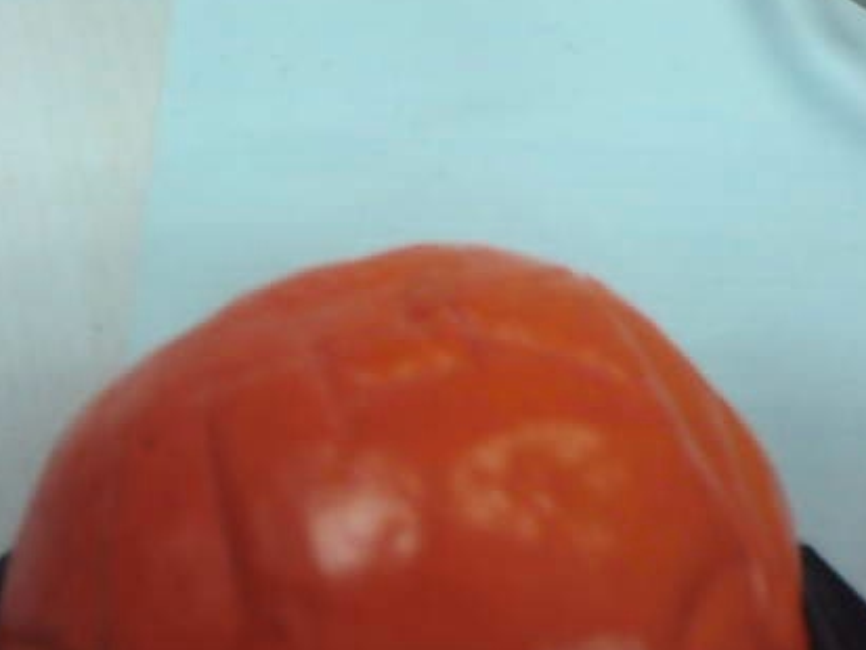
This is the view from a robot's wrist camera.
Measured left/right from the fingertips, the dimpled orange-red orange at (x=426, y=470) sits 0.004 m to the right.
